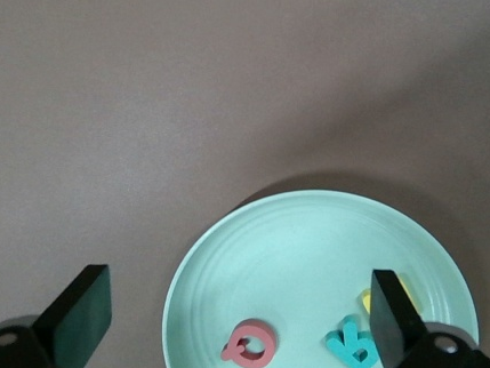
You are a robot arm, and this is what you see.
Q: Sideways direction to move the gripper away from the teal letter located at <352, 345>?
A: Left.
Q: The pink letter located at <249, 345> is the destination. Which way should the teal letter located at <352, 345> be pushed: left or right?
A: Left.
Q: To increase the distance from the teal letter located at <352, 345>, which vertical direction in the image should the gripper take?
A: Up.
